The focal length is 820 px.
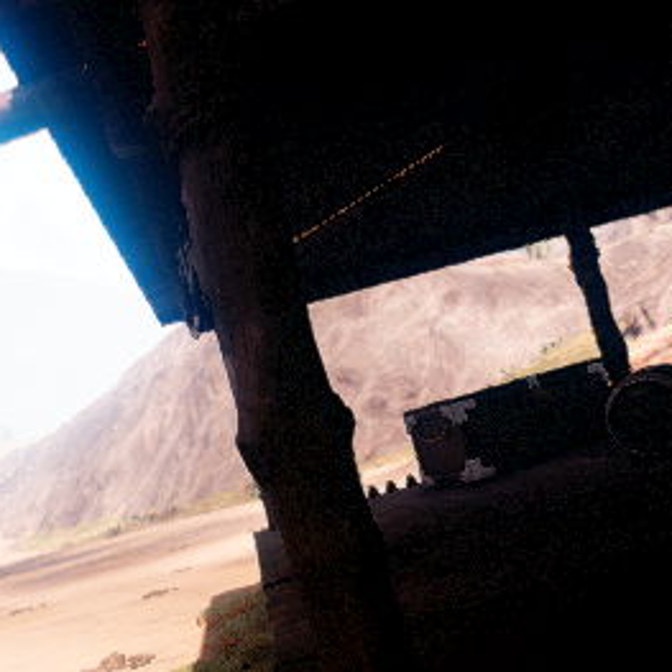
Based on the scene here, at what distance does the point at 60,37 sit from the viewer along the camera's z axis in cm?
337

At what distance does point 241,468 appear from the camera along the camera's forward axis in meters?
41.0

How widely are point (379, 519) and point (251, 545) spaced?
34.2 ft

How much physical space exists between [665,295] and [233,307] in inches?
914

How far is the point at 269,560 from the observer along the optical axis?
21.0ft

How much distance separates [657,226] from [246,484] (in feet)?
120

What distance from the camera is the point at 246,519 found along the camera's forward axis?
24519mm

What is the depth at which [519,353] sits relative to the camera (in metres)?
39.1

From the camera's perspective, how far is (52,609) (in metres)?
15.2

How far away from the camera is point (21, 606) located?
17.2 metres

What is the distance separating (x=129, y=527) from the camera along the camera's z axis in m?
39.3

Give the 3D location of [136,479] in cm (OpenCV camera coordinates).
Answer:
(-1315, 953, 5221)

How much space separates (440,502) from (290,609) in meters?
3.25

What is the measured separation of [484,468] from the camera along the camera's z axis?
8.10 m

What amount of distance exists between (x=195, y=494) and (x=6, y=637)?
1126 inches

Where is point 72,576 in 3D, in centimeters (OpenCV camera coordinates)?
(-722, 661, 2146)

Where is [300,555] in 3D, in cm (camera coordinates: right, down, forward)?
(-11, 67, 242)
